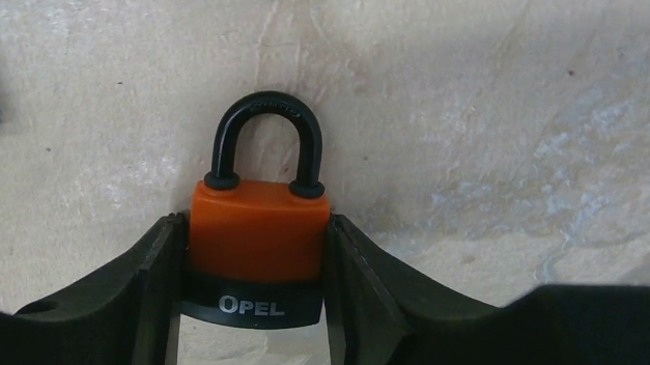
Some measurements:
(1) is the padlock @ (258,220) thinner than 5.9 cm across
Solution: Yes
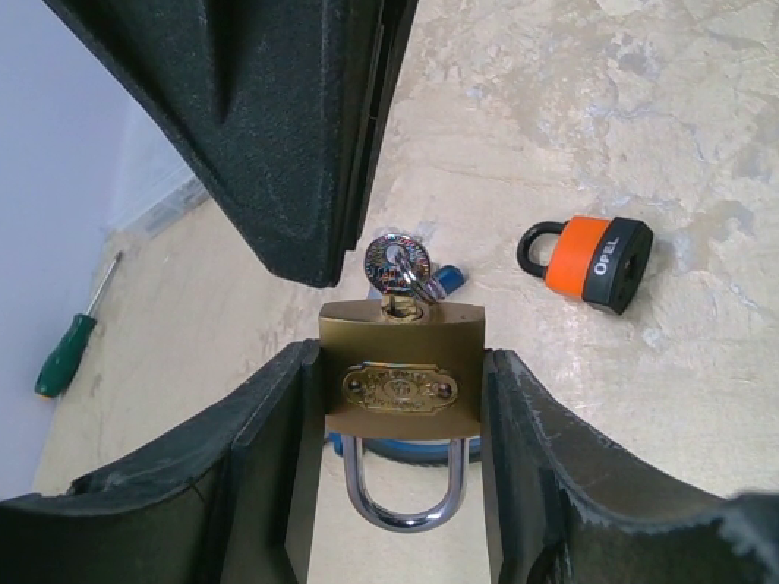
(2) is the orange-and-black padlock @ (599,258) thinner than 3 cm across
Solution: No
